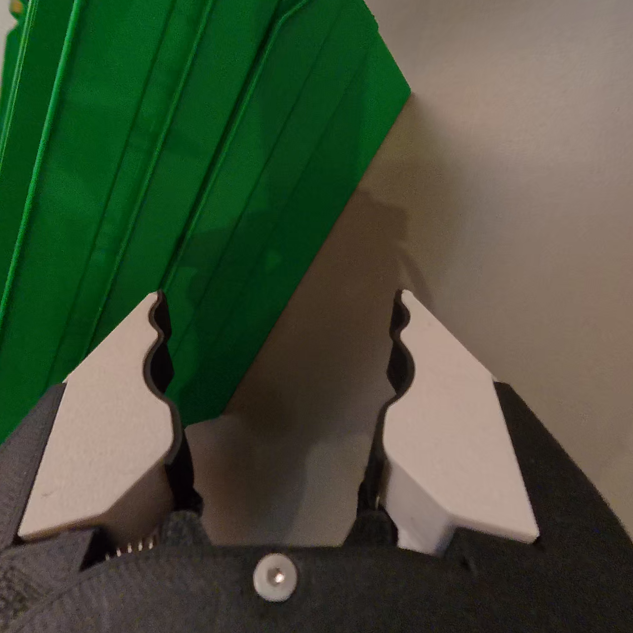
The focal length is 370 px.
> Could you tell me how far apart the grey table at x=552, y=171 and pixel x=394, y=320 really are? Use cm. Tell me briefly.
The distance of the grey table at x=552, y=171 from pixel x=394, y=320 is about 10.7 cm.
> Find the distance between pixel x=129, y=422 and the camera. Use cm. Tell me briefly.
Pixel x=129, y=422 sits 7.2 cm from the camera.
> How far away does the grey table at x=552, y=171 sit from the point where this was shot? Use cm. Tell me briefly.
The distance between the lens and the grey table at x=552, y=171 is 17.2 cm.
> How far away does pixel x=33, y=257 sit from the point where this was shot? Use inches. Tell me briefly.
Looking through the camera, pixel x=33, y=257 is about 5.1 in away.
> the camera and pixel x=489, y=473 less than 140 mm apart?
Yes.
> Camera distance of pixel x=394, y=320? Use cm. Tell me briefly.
From the viewpoint of this photo, pixel x=394, y=320 is 13.0 cm away.
